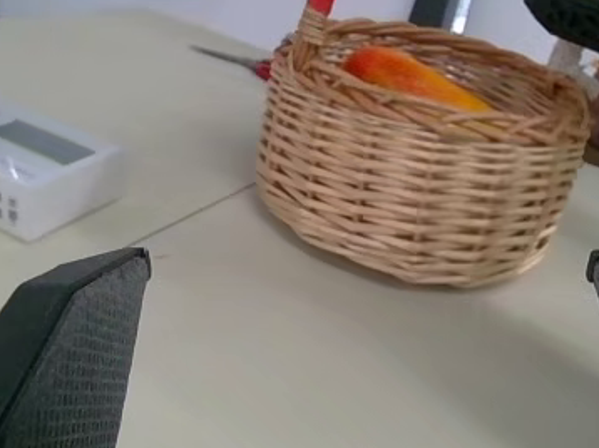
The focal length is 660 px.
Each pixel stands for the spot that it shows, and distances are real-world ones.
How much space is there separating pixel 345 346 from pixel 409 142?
10.6cm

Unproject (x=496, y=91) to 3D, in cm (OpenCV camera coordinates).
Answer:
(13.9, -9.4, 46.4)

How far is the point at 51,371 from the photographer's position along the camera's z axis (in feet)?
0.22

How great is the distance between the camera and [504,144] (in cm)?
33.1

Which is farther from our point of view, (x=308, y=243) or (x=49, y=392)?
(x=308, y=243)

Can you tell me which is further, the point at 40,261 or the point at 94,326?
the point at 40,261

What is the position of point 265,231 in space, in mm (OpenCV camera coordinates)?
(-20, 4, 399)

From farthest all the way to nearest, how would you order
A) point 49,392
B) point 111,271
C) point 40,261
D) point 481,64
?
point 481,64, point 40,261, point 111,271, point 49,392

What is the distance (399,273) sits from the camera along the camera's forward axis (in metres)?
0.37

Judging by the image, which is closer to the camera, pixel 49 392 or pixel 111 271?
pixel 49 392

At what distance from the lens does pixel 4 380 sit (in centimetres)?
6.4

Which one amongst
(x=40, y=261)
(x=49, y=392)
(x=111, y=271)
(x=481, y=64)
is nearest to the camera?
(x=49, y=392)

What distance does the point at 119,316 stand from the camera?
9.1cm

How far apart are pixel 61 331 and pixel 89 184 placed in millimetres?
325

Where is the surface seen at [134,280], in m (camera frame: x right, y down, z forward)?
(-0.024, 0.008, 0.098)

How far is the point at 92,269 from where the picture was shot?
0.09 metres

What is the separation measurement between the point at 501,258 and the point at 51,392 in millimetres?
331

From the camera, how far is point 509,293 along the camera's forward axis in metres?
0.38

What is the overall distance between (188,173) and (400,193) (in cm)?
17.1

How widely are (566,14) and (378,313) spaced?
20.9 cm

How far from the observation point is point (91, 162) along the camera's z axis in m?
0.38

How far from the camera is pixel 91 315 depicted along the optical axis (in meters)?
0.08

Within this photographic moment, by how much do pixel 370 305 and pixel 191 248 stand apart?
104 millimetres
